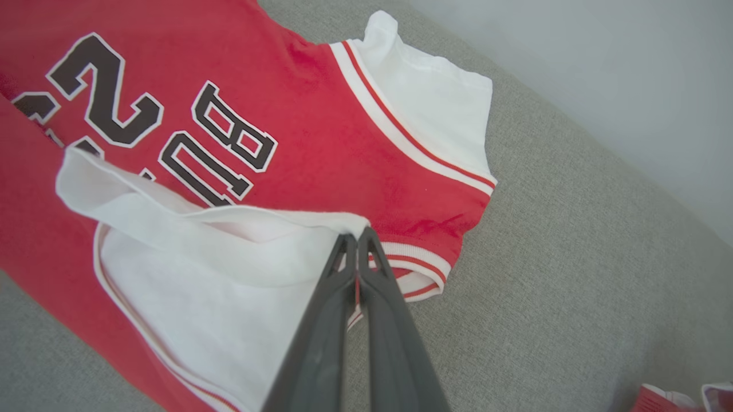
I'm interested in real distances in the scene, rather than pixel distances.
distance from the point at (455, 81) to the point at (130, 185):
0.23 meters
the point at (130, 185) camera depth:
0.12 meters
which farther the point at (507, 174) or the point at (214, 77):
The point at (507, 174)
the point at (499, 95) camera distance:
0.25 meters
